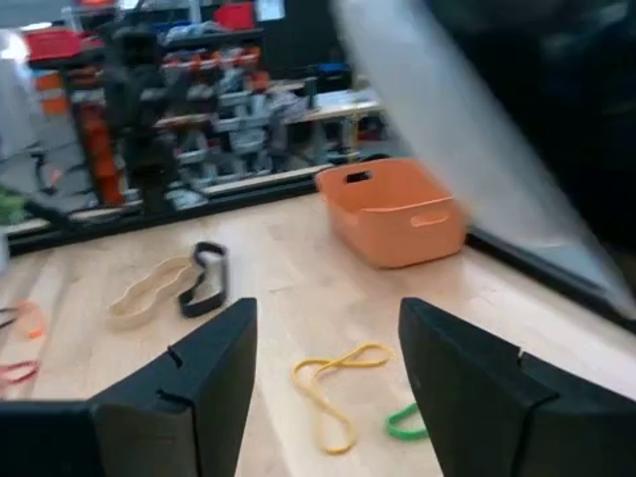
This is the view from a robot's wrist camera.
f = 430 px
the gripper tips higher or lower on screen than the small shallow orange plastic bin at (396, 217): Lower.
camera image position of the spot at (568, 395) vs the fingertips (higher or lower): Lower.
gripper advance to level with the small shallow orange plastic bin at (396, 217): 0.334 metres.
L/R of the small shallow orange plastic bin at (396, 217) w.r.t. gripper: Right.
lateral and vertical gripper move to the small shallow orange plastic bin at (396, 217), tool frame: Right 0.105 metres and down 0.080 metres.
